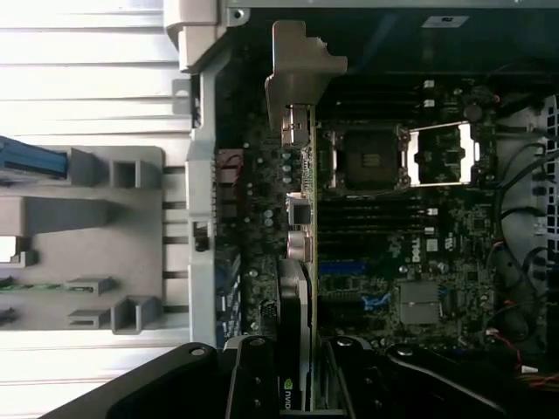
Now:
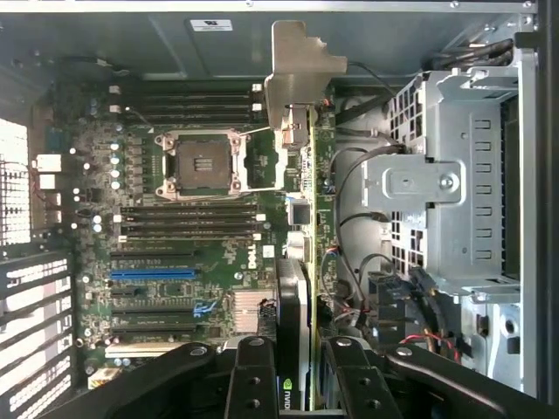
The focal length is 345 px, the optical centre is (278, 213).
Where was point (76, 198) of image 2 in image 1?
[249, 192]
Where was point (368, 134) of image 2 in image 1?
[523, 131]
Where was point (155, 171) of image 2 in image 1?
[323, 166]
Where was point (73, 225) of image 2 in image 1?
[246, 219]
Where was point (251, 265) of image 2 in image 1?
[415, 259]
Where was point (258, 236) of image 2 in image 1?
[430, 230]
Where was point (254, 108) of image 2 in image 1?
[426, 104]
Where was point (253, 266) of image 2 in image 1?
[417, 260]
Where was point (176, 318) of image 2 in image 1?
[341, 311]
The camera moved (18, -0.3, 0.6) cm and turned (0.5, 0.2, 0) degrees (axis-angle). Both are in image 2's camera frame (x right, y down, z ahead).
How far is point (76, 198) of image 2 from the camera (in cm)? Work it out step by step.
Match in image 1: (249, 192)
Lens distortion: small
With the camera's turn undone = (249, 192) rotated by (-0.5, -0.2, 0) degrees = (248, 195)
Parallax in x = 248 − 76 = 172 px
Pixels from centre = 248 − 278 = -30 px
Depth = (focal length × move right − pixels from centre × move ahead) ÷ parallax = (345 × 18 − (-30) × 0.6) ÷ 172 = (6210 − (-18)) ÷ 172 = 6228 ÷ 172 = 36.2 cm
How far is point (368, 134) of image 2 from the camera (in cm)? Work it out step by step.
Match in image 1: (523, 131)
Lens distortion: small
With the camera's turn undone = (523, 131) rotated by (-0.5, -0.2, 0) degrees = (521, 134)
Parallax in x = 521 − 368 = 153 px
Pixels from centre = 521 − 278 = 243 px
Depth = (focal length × move right − pixels from centre × move ahead) ÷ parallax = (345 × 18 − 243 × 0.6) ÷ 153 = (6210 − 145.8) ÷ 153 = 6064.2 ÷ 153 = 39.6 cm
